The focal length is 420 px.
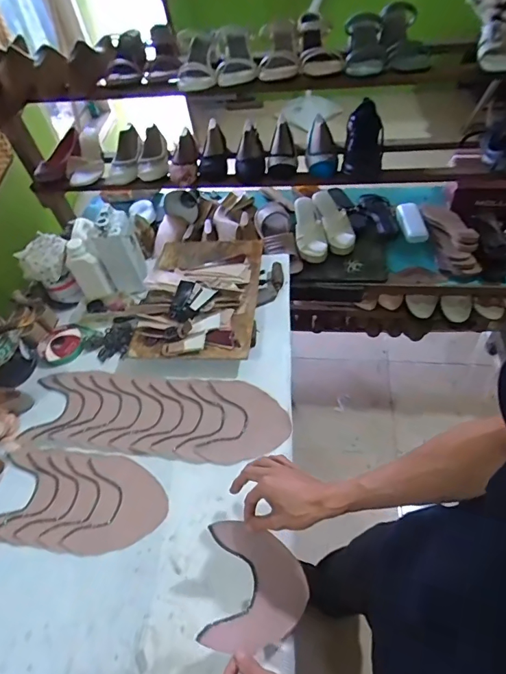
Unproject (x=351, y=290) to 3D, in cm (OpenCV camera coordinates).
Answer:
(28.8, -13.5, 123.4)

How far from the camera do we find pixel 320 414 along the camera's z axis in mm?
1639

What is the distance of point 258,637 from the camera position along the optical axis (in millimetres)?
566

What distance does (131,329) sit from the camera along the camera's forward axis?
953 millimetres

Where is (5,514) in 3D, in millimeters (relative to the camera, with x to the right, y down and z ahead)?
(-444, 318, 756)

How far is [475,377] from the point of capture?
5.585ft

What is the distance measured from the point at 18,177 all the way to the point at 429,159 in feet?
4.680

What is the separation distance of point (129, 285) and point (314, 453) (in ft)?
2.962

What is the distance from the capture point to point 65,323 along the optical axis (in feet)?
3.285

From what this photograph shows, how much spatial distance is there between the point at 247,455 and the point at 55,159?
1082mm

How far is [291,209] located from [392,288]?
43.0 cm

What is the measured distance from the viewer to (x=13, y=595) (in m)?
0.681

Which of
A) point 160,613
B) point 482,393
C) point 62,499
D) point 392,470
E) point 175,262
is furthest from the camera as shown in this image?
point 482,393

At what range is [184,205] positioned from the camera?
1.446 m

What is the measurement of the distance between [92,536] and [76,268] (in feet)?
1.867

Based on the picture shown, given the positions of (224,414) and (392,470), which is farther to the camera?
(224,414)

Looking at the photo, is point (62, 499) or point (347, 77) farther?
point (347, 77)

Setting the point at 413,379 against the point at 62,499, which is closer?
the point at 62,499

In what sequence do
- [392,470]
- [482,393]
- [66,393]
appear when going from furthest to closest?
[482,393] > [66,393] > [392,470]

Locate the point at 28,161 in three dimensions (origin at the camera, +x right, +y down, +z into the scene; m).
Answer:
(-0.665, -0.521, 1.251)

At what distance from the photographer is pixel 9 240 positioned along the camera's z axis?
1539 millimetres

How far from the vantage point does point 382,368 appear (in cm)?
176.6

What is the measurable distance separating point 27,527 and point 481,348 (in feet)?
5.491
